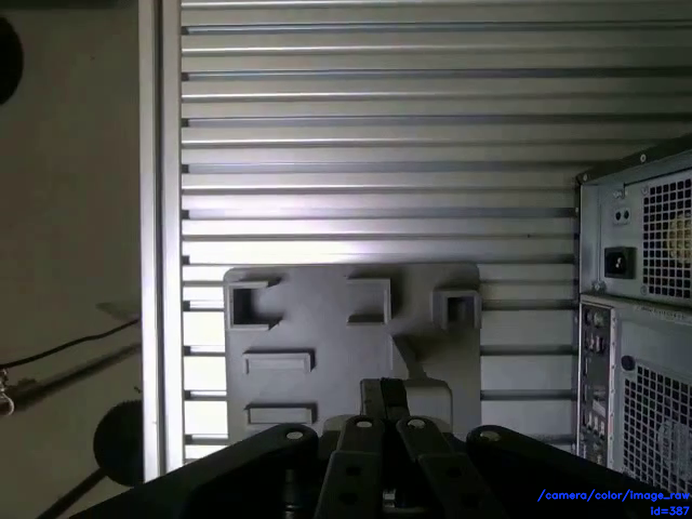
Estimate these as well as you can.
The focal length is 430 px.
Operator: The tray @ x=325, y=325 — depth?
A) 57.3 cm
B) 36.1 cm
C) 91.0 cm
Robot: B) 36.1 cm
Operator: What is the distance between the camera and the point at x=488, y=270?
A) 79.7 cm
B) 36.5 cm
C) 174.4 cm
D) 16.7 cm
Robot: B) 36.5 cm
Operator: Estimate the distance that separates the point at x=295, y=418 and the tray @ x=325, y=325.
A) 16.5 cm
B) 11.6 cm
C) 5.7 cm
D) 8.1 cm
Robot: D) 8.1 cm
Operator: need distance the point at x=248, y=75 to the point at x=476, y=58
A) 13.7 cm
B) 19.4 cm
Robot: B) 19.4 cm
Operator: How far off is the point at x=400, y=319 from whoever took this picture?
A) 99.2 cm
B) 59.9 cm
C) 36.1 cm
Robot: C) 36.1 cm
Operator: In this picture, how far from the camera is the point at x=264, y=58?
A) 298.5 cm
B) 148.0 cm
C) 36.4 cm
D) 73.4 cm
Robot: C) 36.4 cm
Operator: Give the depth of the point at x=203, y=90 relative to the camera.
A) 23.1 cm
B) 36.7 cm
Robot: B) 36.7 cm
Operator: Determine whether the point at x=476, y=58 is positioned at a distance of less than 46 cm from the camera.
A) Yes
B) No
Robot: A) Yes
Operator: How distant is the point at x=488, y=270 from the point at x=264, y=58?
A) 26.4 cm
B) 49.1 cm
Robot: A) 26.4 cm
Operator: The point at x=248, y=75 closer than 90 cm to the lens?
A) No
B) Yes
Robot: B) Yes
